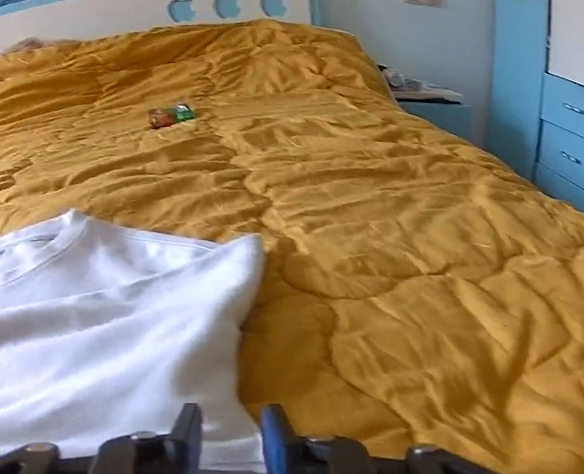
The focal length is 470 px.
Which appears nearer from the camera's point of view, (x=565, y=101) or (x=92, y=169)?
(x=92, y=169)

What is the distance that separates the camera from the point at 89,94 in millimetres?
1316

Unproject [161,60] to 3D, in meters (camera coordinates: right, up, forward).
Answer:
(-0.401, 0.578, 1.421)

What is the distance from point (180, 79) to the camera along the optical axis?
135.2 cm

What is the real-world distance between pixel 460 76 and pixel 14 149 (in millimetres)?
1827

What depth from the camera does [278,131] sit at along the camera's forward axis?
80.4cm

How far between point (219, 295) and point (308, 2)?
1.71 meters

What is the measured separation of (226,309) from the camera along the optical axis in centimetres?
28.1

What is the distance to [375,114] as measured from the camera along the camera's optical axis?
3.188ft

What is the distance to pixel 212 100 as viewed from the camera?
47.23 inches

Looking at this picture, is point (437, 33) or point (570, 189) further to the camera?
point (437, 33)

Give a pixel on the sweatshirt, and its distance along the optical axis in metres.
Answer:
(15, 344), 0.254 metres

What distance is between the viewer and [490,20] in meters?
1.91

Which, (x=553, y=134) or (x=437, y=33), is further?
(x=437, y=33)

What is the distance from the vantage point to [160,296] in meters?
0.32

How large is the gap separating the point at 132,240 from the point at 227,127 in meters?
0.53

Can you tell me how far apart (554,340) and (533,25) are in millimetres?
1821

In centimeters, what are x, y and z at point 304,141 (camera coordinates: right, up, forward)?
(2.1, 15.5, 76.1)
